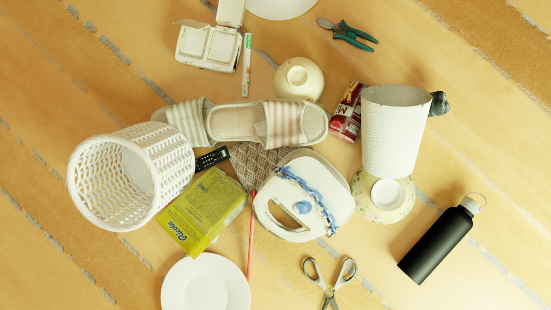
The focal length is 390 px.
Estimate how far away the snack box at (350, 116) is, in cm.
85.7
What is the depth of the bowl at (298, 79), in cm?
86.6
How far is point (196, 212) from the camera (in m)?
0.836
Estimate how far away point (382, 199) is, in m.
0.821
